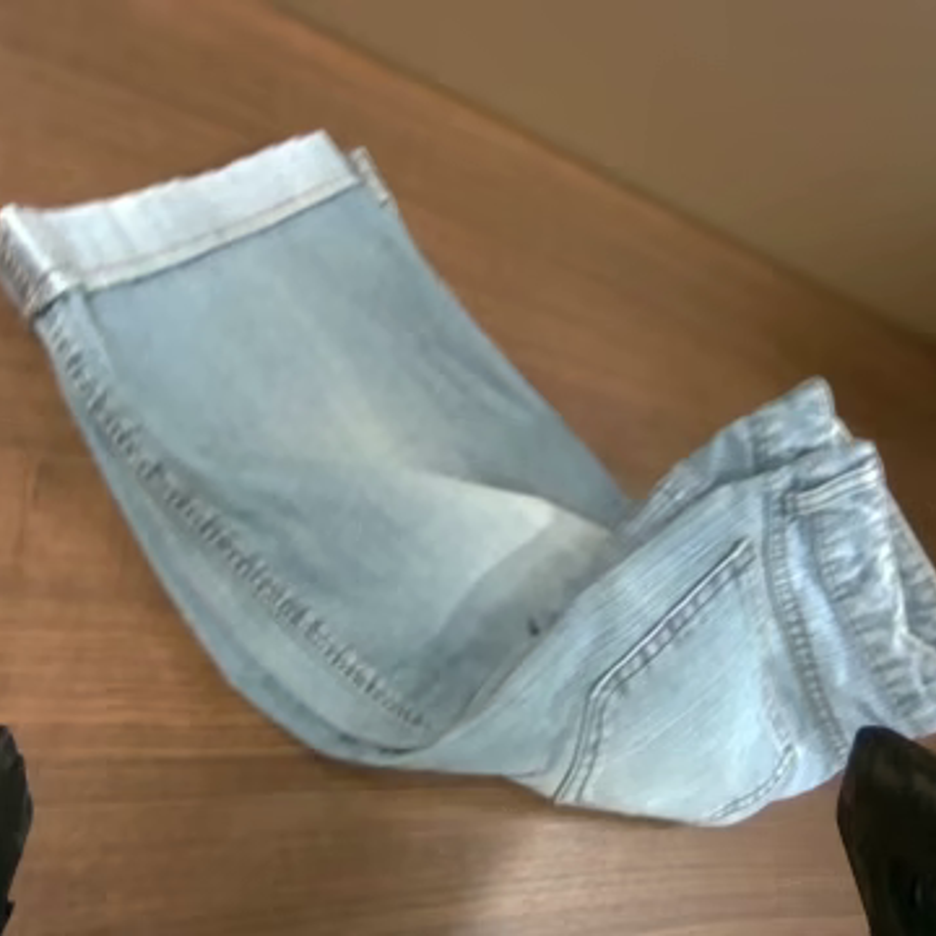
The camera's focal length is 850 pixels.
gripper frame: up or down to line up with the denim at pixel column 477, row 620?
down
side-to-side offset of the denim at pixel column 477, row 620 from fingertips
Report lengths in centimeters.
right: 1.6 cm
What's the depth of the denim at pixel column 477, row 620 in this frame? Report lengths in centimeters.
37.5 cm
